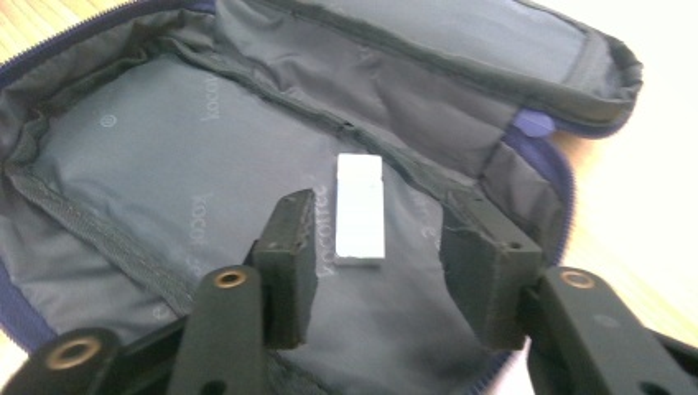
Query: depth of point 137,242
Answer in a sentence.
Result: It's about 13.6 cm away.
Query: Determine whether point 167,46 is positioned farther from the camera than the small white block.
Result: yes
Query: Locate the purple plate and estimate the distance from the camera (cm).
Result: I can't tell, because I don't see any purple plate.
